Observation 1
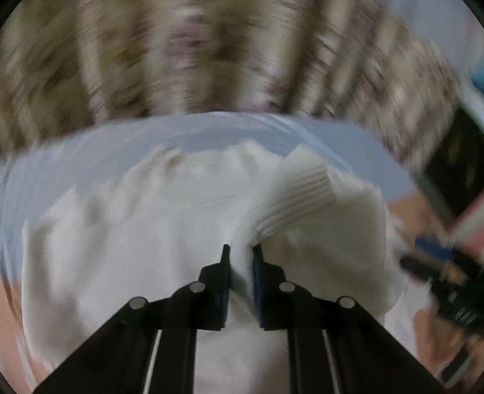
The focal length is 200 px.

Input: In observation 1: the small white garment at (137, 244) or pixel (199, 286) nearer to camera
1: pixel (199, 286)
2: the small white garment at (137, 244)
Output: 1
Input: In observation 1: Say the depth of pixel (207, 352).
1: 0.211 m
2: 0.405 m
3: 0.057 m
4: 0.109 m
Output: 4
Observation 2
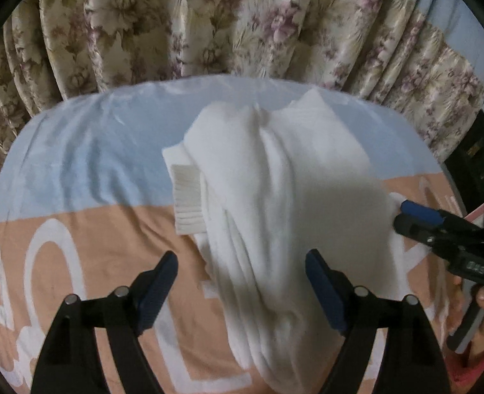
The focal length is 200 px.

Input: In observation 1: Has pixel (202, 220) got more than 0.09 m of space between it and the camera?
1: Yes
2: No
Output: 1
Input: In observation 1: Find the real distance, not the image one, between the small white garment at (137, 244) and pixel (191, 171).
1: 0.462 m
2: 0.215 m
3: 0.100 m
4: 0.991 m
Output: 3
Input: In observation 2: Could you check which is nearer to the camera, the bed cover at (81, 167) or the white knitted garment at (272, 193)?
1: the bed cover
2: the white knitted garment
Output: 2
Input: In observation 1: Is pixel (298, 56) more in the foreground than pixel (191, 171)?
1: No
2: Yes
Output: 1
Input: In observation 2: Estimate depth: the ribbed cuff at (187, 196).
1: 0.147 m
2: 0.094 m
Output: 1
